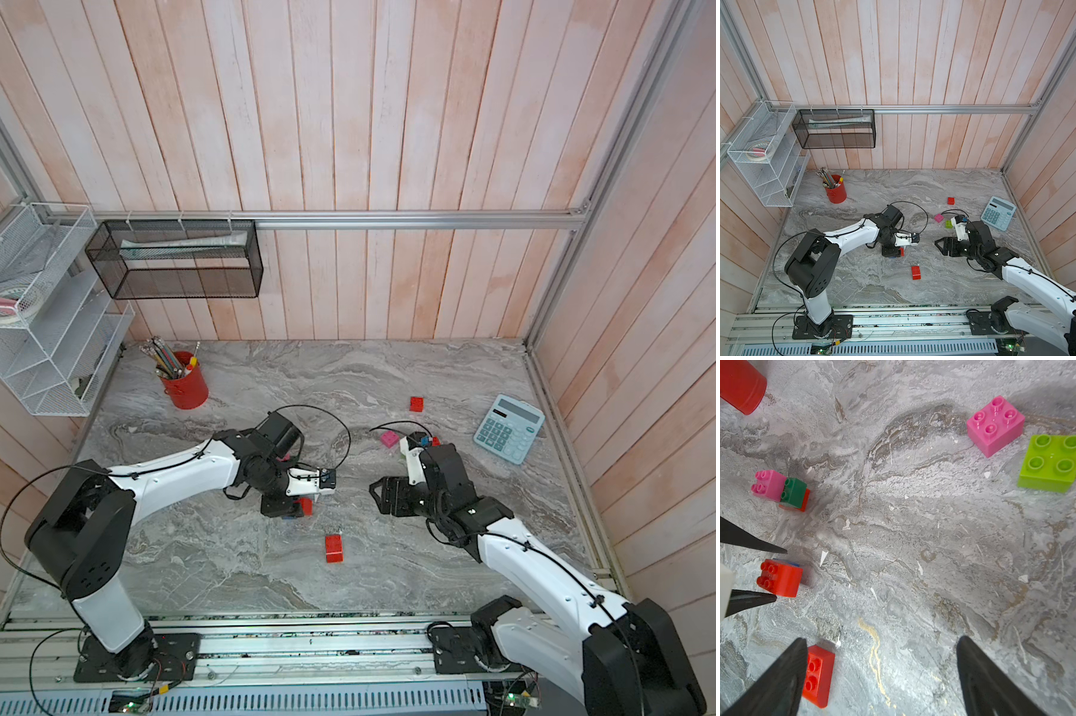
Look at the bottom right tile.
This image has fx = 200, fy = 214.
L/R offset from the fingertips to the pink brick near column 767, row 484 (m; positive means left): +0.145
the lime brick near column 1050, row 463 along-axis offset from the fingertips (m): 0.088
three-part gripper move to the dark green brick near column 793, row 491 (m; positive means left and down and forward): [+0.117, -0.021, +0.187]
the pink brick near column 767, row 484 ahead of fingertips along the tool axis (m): 0.182
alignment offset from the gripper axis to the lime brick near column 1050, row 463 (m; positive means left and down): [-0.119, -0.067]
